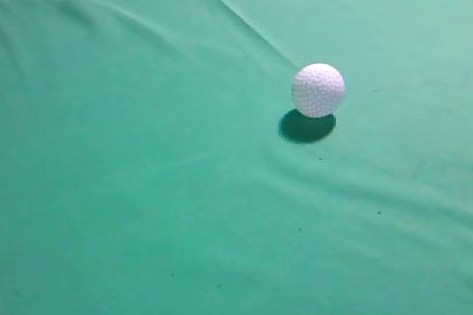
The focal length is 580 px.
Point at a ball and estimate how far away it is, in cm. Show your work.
Position in the image: (317, 83)
Endpoints: (292, 91), (344, 91)
Span in pixels = 344 − 292 = 52 px
Actual span ≈ 3.8 cm
Distance from the camera = focal length × actual span ÷ span in pixels = 580 × 3.8 ÷ 52 = 42.4 cm
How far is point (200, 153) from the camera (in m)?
0.442
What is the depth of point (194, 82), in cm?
51.2
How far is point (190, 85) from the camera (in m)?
0.508
